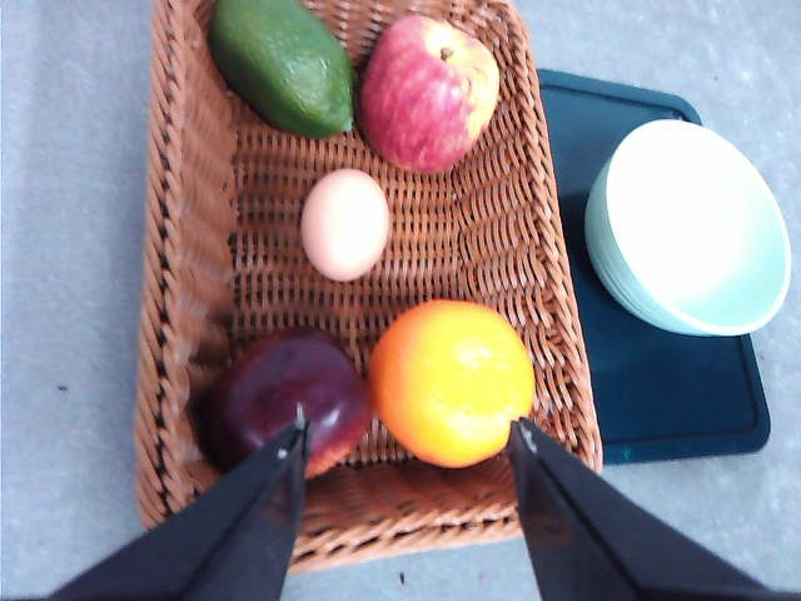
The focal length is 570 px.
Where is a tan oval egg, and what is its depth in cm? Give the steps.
Location: (346, 213)
Edge pixels: (345, 169), (345, 281)
Size in the image = 281 - 169 = 112 px
True size ≈ 5.6 cm
Depth = focal length × true size / size in the image = 570 × 5.6 / 112 = 28.5 cm
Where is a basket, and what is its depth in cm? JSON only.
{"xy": [477, 228], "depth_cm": 32.9}
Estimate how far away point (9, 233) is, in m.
0.26
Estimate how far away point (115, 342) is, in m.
0.27
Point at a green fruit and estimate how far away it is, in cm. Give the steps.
Location: (273, 50)
Edge pixels: (219, 68), (351, 68)
Size in the image = 351 - 219 = 132 px
True size ≈ 6.5 cm
Depth = focal length × true size / size in the image = 570 × 6.5 / 132 = 28.1 cm
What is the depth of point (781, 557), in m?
0.37
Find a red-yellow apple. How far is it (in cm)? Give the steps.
Location: (432, 78)
Edge pixels: (393, 163), (459, 30)
Size in the image = √((459 - 393)² + (163 - 30)²) = 148 px
True size ≈ 7.5 cm
Depth = focal length × true size / size in the image = 570 × 7.5 / 148 = 28.9 cm
